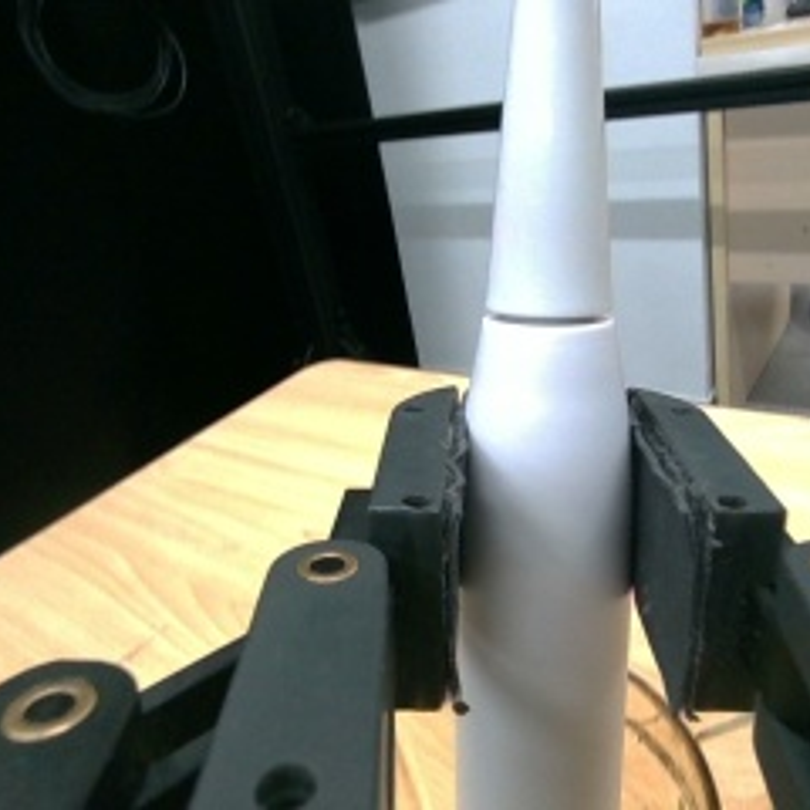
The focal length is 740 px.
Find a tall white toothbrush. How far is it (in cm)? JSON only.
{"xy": [545, 514], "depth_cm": 9.3}
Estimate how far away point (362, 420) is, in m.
0.48
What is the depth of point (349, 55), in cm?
128.0
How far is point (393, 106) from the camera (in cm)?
145.1
